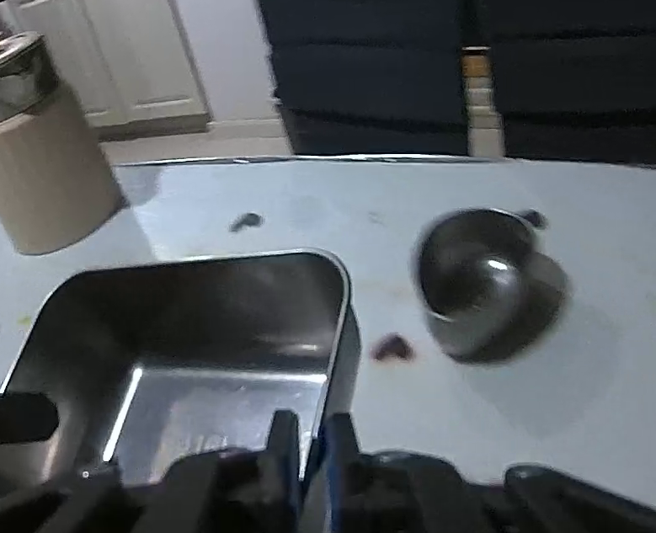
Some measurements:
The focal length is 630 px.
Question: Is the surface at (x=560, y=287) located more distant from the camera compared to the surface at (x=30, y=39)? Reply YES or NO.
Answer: NO

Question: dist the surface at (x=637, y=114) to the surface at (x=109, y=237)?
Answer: 0.819 metres

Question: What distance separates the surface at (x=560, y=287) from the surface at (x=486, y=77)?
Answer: 0.634 metres

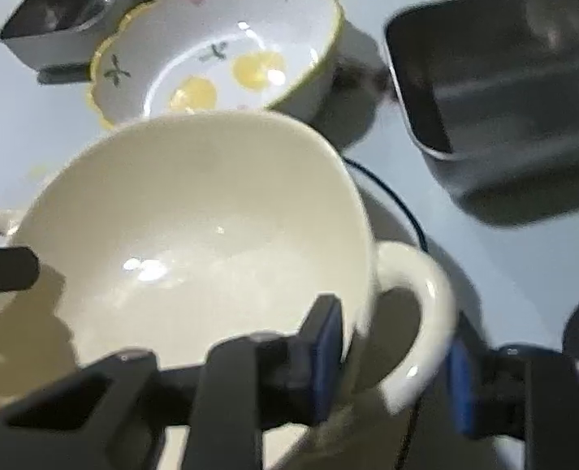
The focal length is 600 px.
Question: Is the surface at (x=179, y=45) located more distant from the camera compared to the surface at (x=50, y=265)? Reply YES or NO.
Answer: YES

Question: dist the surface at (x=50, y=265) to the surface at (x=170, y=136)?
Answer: 0.080 metres

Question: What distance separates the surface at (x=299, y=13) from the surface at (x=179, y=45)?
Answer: 0.093 metres

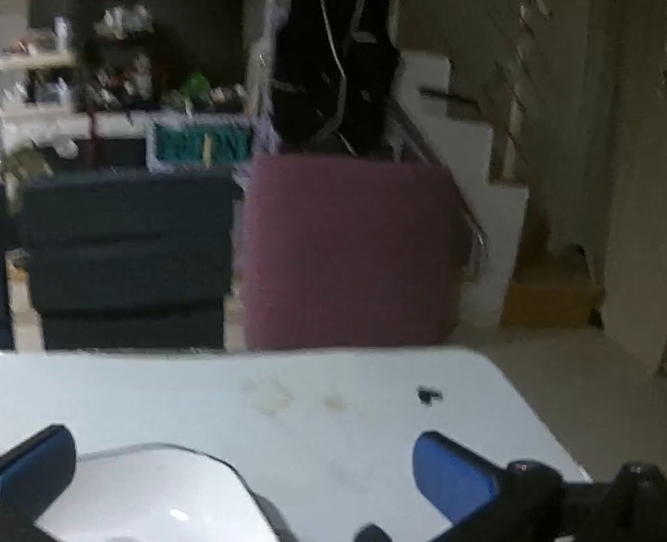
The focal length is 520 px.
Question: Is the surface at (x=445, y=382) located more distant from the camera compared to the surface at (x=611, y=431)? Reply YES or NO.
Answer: NO

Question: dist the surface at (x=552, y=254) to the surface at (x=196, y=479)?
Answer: 2.752 metres

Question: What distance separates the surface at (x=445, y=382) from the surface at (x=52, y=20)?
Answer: 2.205 metres

